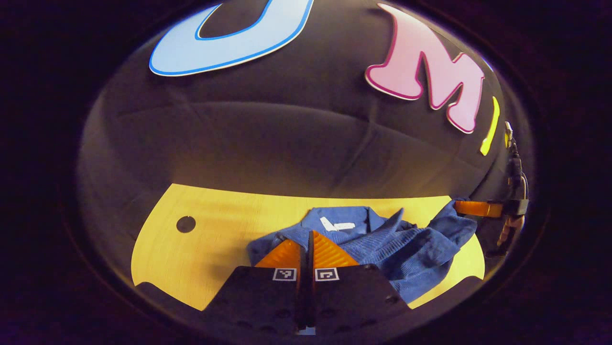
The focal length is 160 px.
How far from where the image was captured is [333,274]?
2.55 inches

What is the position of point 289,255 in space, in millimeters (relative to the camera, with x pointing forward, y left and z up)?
(94, 11, -62)

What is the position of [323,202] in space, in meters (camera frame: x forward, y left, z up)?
(0.420, -0.050, -0.080)

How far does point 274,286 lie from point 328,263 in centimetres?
4.0

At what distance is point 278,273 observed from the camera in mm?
66

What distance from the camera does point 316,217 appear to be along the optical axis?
35.1 cm

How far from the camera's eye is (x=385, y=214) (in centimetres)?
40.9

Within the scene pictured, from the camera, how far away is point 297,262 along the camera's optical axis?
0.276 ft

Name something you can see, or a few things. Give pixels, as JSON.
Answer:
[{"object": "rumpled blue knitted garment", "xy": [401, 249]}, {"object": "small white tag", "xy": [336, 225]}]

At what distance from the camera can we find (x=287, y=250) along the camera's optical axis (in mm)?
100

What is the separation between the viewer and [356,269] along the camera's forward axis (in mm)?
67

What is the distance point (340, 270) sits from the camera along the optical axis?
2.65 inches

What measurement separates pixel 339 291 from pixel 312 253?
48mm
